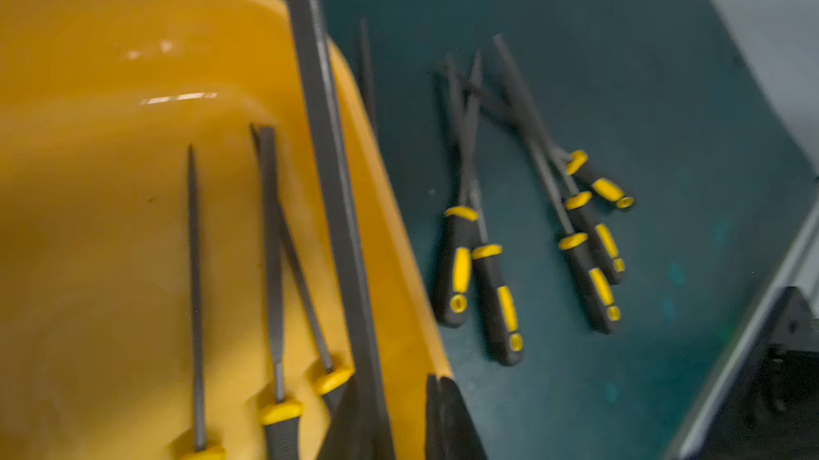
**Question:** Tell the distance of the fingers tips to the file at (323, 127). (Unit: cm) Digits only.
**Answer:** 6.6

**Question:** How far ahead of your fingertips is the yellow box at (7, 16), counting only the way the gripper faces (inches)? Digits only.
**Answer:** 2.8

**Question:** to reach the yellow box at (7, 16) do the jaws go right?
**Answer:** no

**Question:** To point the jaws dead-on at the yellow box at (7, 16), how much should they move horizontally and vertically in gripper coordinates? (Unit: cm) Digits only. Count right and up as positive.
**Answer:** -12.2, 6.9

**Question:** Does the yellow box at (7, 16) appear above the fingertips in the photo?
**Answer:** yes

